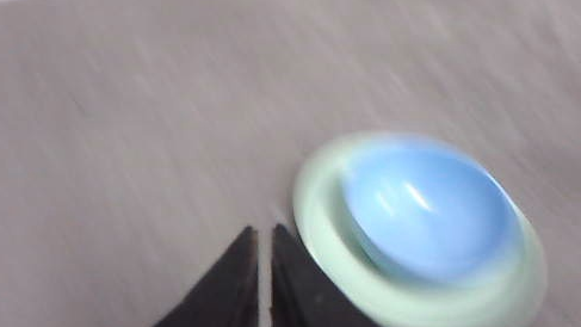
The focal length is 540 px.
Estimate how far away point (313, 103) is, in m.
0.620
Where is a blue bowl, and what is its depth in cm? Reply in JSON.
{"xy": [436, 218], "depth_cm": 45.0}
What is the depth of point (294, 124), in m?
0.589
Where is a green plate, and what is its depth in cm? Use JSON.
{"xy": [477, 313], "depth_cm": 42.2}
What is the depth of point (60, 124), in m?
0.567
